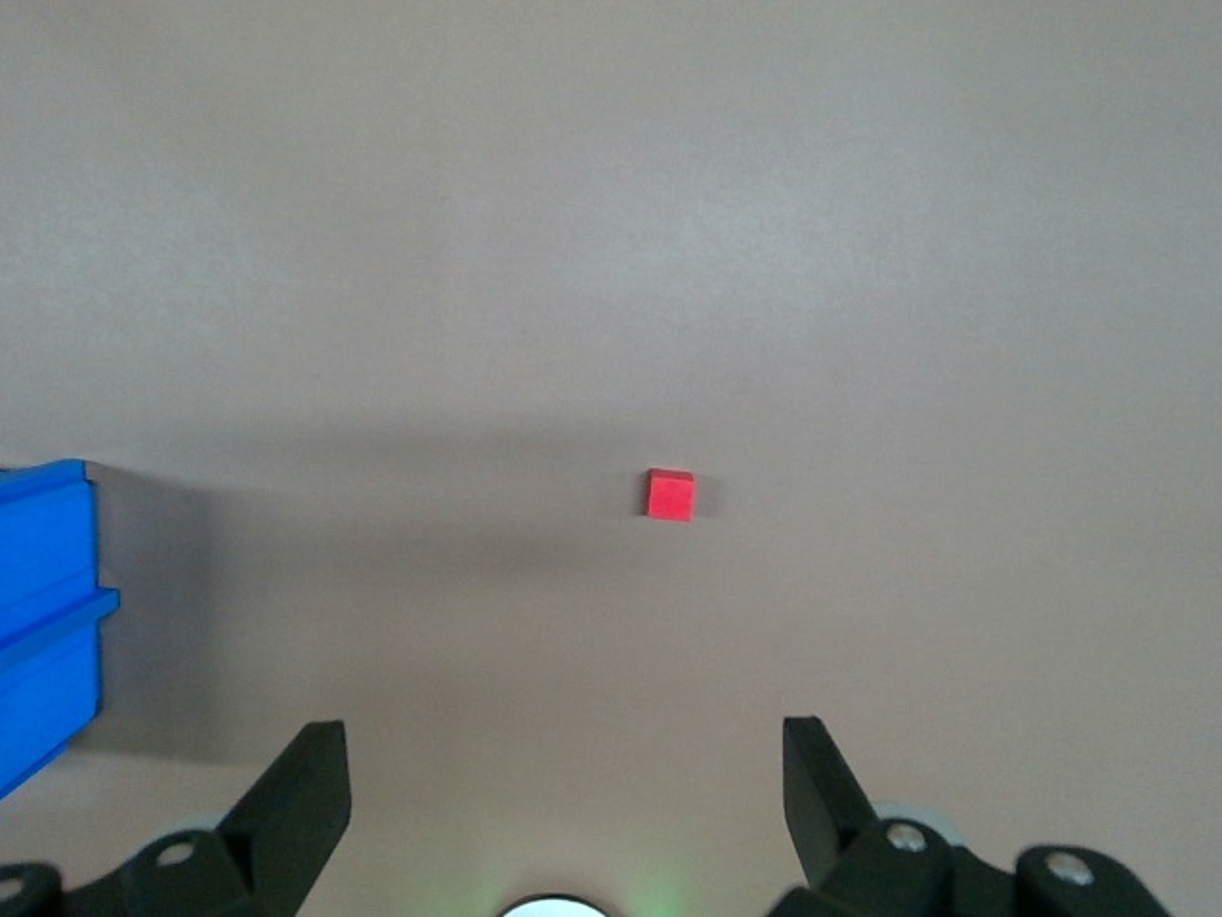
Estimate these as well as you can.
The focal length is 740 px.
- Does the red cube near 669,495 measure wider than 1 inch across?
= yes
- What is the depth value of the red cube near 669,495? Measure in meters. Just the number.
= 0.602
